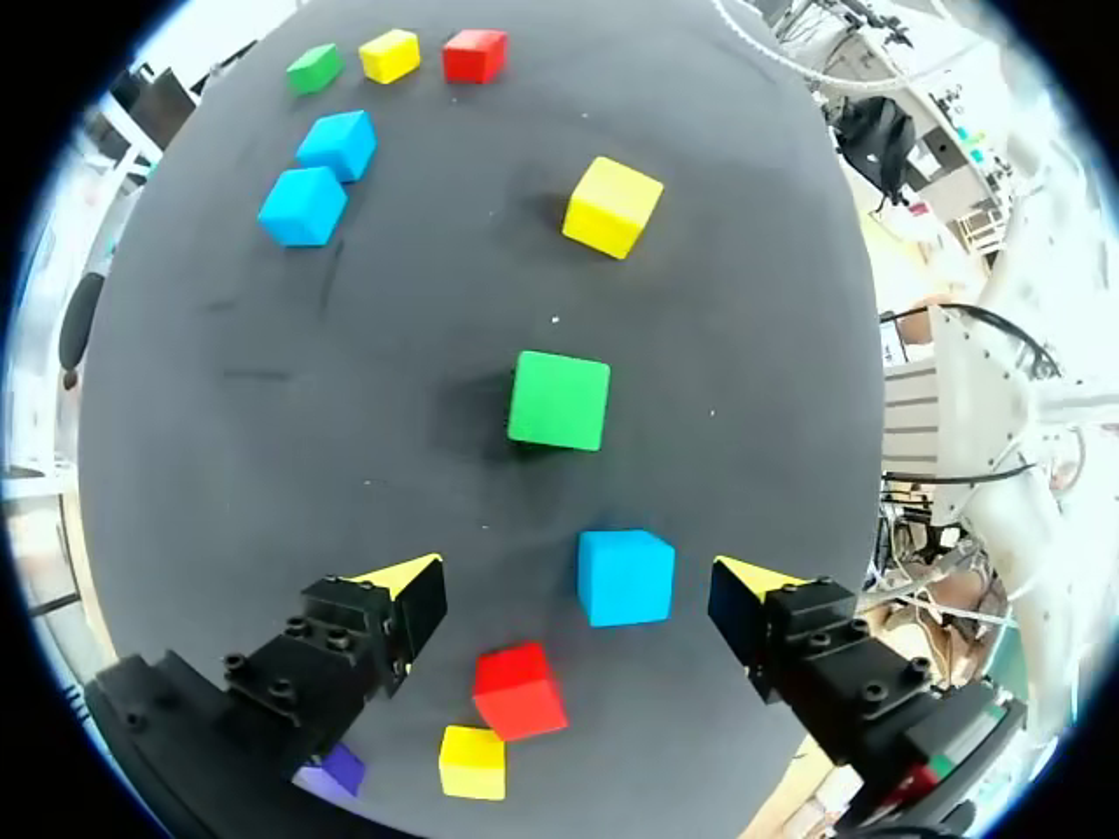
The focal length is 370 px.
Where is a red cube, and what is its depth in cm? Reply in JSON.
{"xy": [520, 689], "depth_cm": 11.2}
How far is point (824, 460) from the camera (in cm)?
17.2
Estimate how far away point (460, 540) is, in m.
0.141
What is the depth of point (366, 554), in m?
0.133
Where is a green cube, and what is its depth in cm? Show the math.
Position in the image: (560, 401)
Endpoints: (511, 394), (606, 408)
Span in pixels = sqrt((606 - 511)^2 + (408 - 394)^2) = 96 px
Actual span ≈ 3.1 cm
Depth = focal length * actual span / span in pixels = 370 * 3.1 / 96 = 11.9 cm
